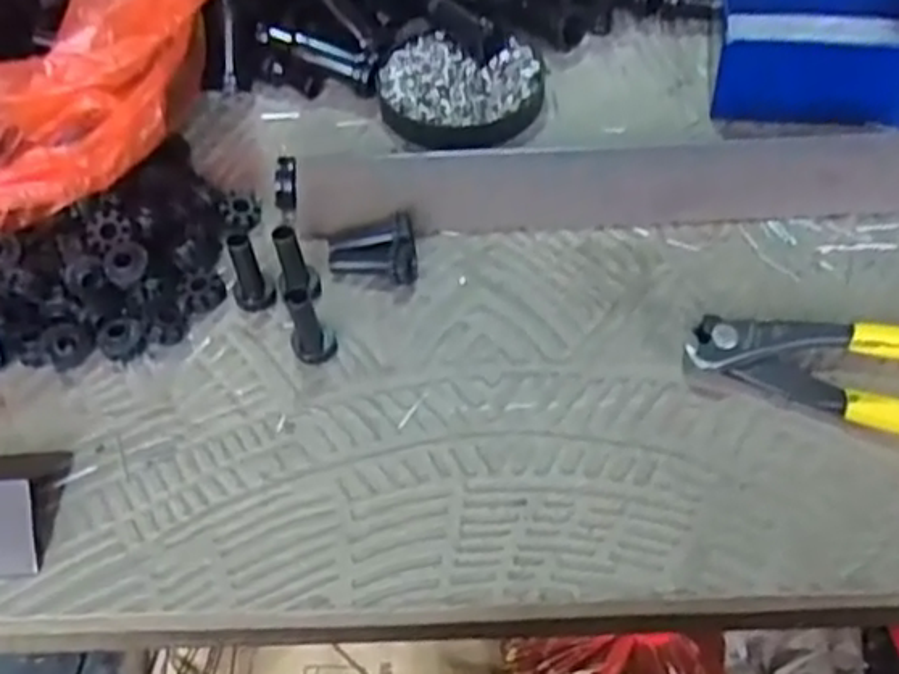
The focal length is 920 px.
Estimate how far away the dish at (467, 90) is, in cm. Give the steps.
Edges: (375, 88), (544, 88)
True span ~ 8.5 cm
Span in pixels = 544 - 375 = 169 px
Distance = focal length * true span / span in pixels = 920 * 8.5 / 169 = 46.3 cm
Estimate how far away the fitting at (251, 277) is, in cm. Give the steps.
Edges: (235, 233), (261, 310)
True span ~ 3.4 cm
Span in pixels = sqrt((261 - 235)**2 + (310 - 233)**2) = 81 px
Distance = focal length * true span / span in pixels = 920 * 3.4 / 81 = 38.6 cm
